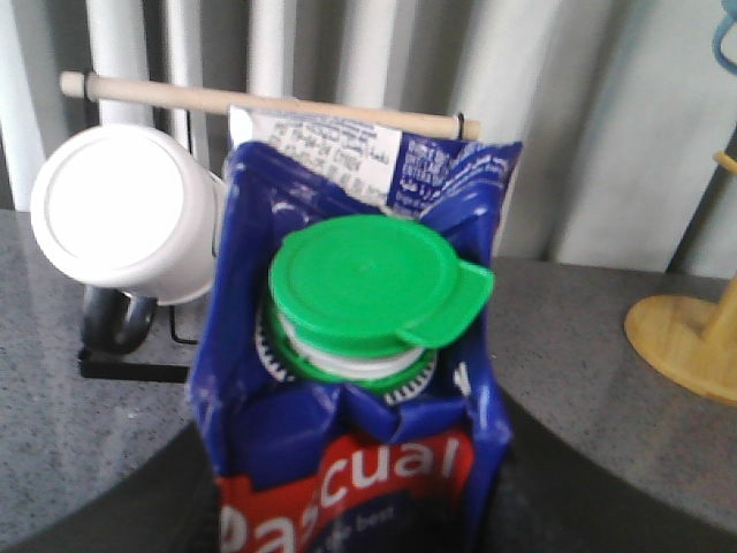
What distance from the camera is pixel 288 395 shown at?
78 mm

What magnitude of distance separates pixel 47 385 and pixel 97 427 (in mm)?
52

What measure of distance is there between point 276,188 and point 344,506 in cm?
5.0

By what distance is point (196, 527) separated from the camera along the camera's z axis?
6.7cm

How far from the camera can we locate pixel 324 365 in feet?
0.260

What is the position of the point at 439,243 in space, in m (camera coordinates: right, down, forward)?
(0.011, -0.001, 0.085)

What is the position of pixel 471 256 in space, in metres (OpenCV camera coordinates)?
(0.016, 0.001, 0.089)

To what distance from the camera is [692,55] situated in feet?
1.504

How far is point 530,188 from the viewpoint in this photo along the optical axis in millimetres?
522

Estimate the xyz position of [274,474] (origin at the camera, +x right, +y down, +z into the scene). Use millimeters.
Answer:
(-13, 30, 76)

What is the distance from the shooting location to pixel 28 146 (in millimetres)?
489

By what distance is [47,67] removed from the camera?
0.455 m

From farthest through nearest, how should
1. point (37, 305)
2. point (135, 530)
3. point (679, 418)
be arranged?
point (37, 305)
point (679, 418)
point (135, 530)

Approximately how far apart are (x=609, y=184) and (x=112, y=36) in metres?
0.438

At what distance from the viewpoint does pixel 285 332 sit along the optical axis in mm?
81

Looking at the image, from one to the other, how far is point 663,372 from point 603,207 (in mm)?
176

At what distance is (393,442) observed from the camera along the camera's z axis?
0.081 metres

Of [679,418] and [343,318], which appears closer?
[343,318]

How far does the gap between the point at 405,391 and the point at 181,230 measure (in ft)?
0.706

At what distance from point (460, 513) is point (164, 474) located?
46mm

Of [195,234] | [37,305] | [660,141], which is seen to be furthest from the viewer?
[660,141]

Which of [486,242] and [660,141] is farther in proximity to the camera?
[660,141]

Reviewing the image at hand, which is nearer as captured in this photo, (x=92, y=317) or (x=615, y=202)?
(x=92, y=317)
